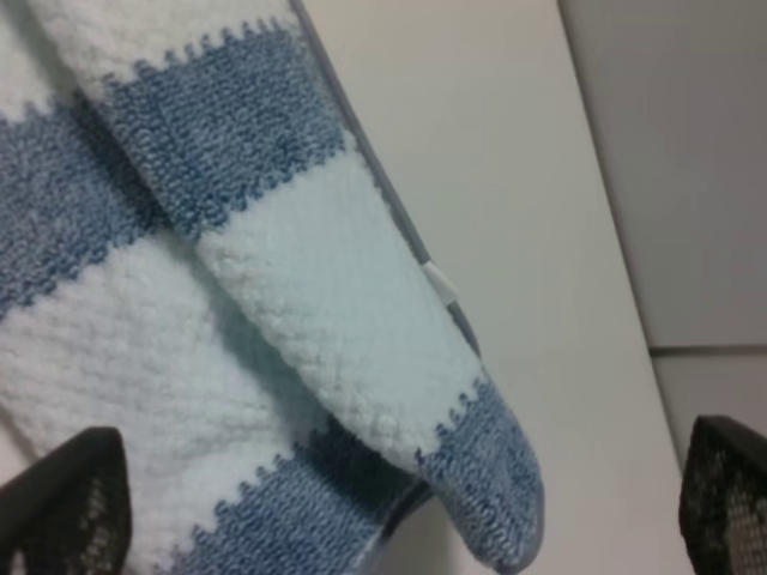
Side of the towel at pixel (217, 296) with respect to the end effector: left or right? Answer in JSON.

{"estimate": "left"}

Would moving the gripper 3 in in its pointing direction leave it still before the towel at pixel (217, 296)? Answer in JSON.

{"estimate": true}

